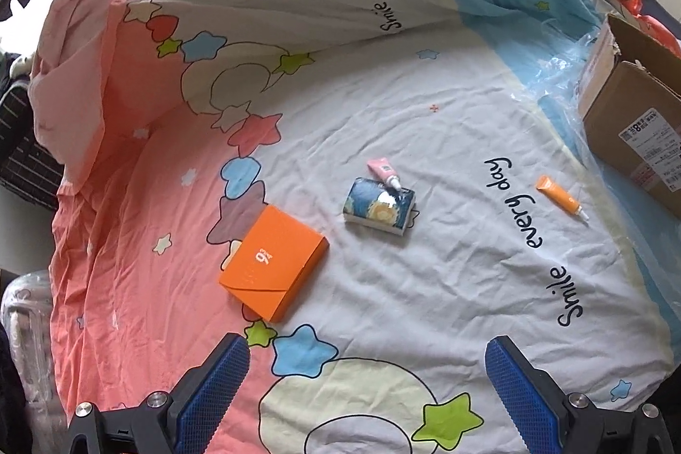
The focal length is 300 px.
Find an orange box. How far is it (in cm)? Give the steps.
Position in the image: (280, 251)
Opposite edges: (245, 304), (300, 222)
Size in the image = √((300 - 245)² + (304 - 222)²) = 99 px
Physical size ≈ 10.0 cm
Depth = focal length · physical size / size in the image = 300 · 10.0 / 99 = 30.3 cm
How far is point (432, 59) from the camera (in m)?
0.38
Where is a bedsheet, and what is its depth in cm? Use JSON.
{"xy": [218, 71], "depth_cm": 36.9}
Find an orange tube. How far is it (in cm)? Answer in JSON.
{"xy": [546, 185], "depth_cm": 29.7}
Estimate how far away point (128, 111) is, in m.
0.32
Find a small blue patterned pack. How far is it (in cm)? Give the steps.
Position in the image: (371, 204)
Opposite edges: (347, 197), (411, 214)
Size in the image = √((411 - 347)² + (214 - 197)²) = 66 px
Physical size ≈ 6.6 cm
Depth = focal length · physical size / size in the image = 300 · 6.6 / 66 = 30.0 cm
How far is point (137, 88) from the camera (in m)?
0.30
